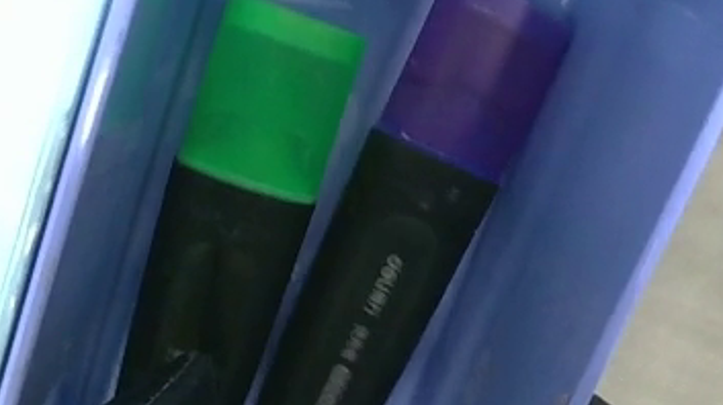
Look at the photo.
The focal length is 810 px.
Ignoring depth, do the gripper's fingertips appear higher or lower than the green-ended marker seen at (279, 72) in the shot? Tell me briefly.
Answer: The gripper's fingertips are lower in the shot.
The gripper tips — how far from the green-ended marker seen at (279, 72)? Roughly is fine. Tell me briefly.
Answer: About 57 mm straight-line.
